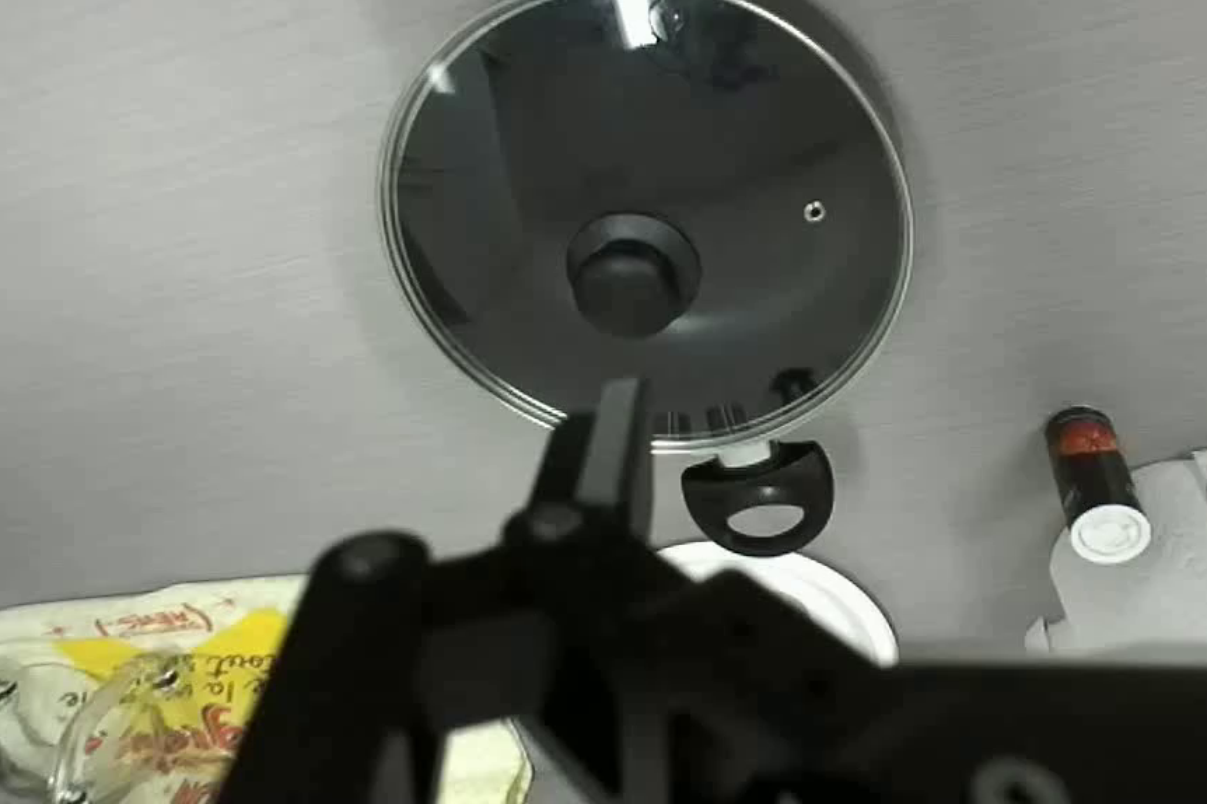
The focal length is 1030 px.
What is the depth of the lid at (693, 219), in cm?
47.2
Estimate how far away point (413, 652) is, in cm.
9.5
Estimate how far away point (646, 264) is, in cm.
43.0
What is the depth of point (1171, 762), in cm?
8.5
